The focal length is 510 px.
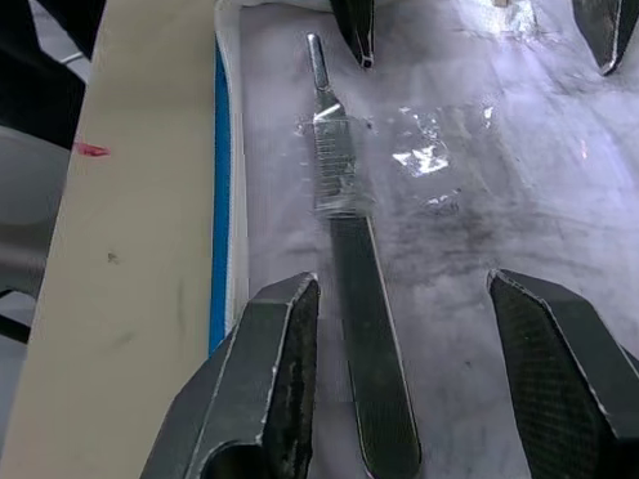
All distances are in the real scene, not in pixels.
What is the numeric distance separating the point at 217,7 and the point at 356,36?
0.151 feet

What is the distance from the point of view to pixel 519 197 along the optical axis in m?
0.12

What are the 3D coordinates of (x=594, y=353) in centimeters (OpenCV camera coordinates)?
(3.6, 1.5, 6.3)

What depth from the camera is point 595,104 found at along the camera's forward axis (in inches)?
5.32

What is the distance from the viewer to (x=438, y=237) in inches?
4.48

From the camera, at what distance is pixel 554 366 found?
0.07 metres

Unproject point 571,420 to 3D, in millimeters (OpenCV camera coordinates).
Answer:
(33, 23, 62)

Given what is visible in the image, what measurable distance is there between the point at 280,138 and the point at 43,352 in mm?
71

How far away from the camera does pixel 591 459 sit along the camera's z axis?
0.06m

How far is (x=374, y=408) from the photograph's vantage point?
0.09 metres

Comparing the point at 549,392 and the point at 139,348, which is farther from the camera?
the point at 139,348

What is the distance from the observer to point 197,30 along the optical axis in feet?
0.50

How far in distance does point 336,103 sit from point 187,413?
0.10 meters

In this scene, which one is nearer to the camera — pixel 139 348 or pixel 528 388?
pixel 528 388

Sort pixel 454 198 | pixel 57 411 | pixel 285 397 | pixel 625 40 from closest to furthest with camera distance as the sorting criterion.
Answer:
pixel 285 397 < pixel 57 411 < pixel 454 198 < pixel 625 40

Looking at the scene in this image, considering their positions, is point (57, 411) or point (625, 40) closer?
point (57, 411)

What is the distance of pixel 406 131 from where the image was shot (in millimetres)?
132

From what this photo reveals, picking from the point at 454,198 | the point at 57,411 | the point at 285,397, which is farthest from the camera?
the point at 454,198

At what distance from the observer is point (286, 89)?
0.14 metres

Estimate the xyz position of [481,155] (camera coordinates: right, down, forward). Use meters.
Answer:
(0.042, -0.022, 0.127)

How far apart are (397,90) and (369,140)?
0.02 meters

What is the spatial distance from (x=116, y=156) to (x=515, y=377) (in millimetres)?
105
